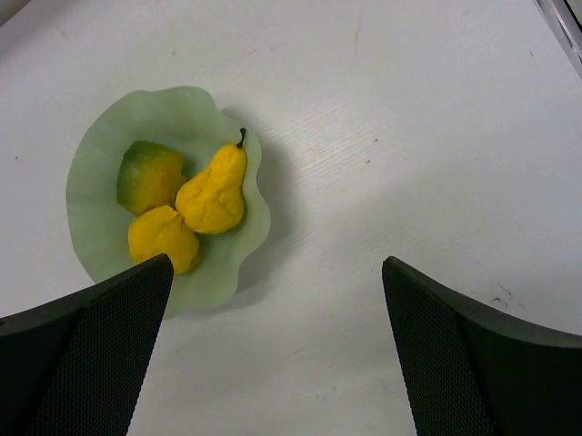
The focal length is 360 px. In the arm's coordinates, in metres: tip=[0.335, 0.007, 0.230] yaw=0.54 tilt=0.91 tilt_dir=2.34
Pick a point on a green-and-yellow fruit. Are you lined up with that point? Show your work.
Green-and-yellow fruit: pixel (150, 179)
Spot straight below the gripper: (345, 239)
Gap right in the image ≈ -0.187 m
Gap up in the image ≈ 0.057 m
Image right, in the arm's axes = (cos(yaw), sin(yaw)) = (cos(0.54), sin(0.54)) = (0.858, 0.514)
Image up, in the arm's axes = (-sin(yaw), cos(yaw)) = (-0.514, 0.858)
Move = gap right × image right + gap up × image up = -0.187 × (0.858, 0.514) + 0.057 × (-0.514, 0.858) = (-0.190, -0.047) m
Goal = tip + move = (0.335, 0.007) + (-0.190, -0.047) = (0.145, -0.040) m
Distance to move = √((-0.190)² + (-0.047)²) = 0.196 m
Lined up (within 0.02 m)? 0.196 ≥ 0.02, so no
